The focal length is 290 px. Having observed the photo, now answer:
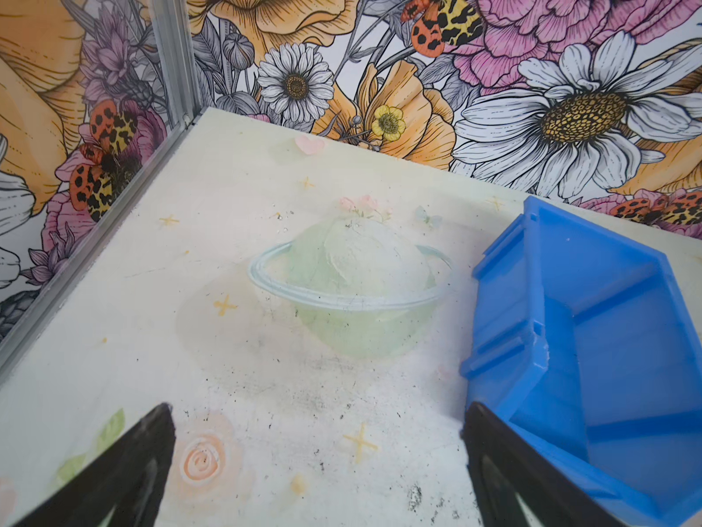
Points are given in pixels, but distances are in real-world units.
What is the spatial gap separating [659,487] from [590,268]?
0.669 ft

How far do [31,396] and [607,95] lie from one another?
2.489 feet

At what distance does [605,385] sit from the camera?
13.72 inches

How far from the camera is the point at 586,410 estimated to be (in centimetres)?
35.5

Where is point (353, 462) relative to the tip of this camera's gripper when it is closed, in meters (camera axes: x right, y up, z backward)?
(0.012, -0.117, -0.175)

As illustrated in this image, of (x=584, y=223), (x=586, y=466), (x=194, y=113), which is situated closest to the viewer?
(x=586, y=466)

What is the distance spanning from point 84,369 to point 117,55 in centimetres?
35.3

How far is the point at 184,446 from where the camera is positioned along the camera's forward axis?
241 mm

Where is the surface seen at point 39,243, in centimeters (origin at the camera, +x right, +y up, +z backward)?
(-34.5, 2.0, -29.3)

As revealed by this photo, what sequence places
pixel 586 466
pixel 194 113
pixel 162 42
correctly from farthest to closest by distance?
pixel 194 113 → pixel 162 42 → pixel 586 466

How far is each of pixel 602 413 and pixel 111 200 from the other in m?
0.643

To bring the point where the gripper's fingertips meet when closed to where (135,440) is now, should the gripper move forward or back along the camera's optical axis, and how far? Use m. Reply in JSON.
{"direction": "back", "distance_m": 0.023}

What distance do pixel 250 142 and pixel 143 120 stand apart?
6.36 inches

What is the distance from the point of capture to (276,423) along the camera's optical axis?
269mm

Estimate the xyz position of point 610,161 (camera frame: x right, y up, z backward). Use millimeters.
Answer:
(430, 161, -539)

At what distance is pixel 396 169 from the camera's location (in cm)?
52.1

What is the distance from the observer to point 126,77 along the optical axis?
0.362 metres

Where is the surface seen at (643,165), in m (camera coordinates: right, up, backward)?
(0.480, 0.153, -0.539)

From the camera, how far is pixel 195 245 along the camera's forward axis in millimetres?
342

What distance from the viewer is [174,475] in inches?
9.04

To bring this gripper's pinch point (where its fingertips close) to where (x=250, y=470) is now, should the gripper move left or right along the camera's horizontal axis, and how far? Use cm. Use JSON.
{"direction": "left", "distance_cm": 7.5}

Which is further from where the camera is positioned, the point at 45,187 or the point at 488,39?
the point at 488,39

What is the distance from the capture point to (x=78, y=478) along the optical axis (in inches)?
2.37

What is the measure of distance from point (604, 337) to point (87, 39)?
66.3 centimetres

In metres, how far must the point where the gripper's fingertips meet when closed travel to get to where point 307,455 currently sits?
0.203

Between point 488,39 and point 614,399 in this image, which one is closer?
point 614,399

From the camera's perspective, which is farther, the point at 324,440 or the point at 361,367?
the point at 361,367
